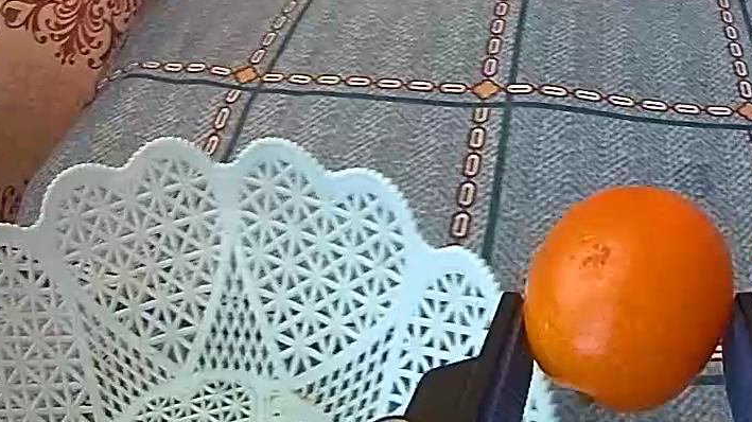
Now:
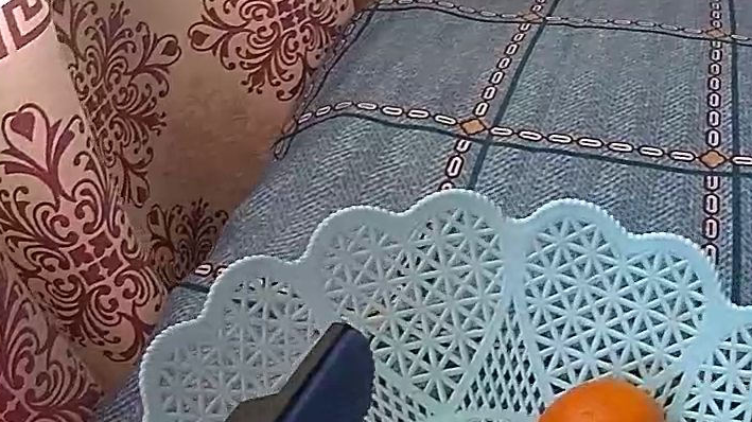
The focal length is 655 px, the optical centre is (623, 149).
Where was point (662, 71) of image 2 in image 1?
[447, 1]
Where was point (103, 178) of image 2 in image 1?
out of view
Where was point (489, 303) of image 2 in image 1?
[212, 256]
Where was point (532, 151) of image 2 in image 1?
[299, 95]
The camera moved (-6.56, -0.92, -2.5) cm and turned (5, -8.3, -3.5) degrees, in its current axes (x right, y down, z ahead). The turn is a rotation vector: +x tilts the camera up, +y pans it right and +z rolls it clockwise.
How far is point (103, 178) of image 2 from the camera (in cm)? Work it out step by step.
In image 1: out of view, so can't triangulate
Depth by eye ≈ 20.6 cm
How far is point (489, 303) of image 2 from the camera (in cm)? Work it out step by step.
In image 1: (212, 256)
Lens distortion: too large to triangulate
Depth by eye ≈ 22.8 cm
